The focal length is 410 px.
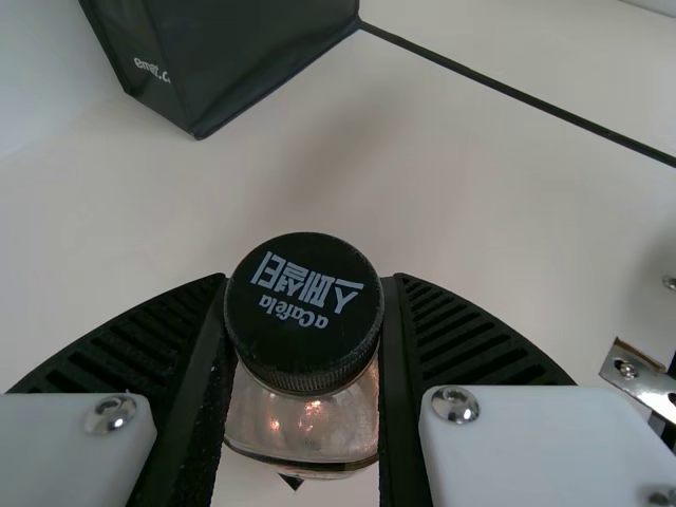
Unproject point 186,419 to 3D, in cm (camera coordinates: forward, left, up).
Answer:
(7.5, 2.8, -3.1)

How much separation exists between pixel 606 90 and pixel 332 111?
334 mm

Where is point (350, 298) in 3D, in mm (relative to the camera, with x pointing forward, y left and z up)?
(104, -3, -13)

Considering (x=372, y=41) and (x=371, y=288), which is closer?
(x=371, y=288)

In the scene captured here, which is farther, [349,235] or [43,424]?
[349,235]

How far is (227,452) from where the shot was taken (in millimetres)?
277

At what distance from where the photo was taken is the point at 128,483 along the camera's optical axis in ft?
0.20

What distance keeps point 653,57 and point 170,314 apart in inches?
26.51

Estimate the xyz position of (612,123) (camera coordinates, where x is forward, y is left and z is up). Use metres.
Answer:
(0.461, -0.310, 0.140)

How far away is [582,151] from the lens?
436 millimetres

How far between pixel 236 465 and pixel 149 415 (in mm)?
238

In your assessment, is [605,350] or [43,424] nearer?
[43,424]

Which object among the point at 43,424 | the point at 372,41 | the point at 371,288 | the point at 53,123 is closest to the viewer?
the point at 43,424

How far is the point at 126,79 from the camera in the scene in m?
0.46

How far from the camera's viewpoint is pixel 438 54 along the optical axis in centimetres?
52.9

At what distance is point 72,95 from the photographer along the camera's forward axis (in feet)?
1.45

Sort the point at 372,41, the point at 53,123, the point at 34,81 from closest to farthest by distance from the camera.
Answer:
the point at 34,81 < the point at 53,123 < the point at 372,41

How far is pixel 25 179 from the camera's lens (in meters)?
0.41

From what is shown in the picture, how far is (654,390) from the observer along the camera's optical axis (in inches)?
11.94

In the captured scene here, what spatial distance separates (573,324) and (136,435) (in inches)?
13.67

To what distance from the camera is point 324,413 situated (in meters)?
0.12

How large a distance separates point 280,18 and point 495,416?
1.547 feet

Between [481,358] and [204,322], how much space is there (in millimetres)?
64
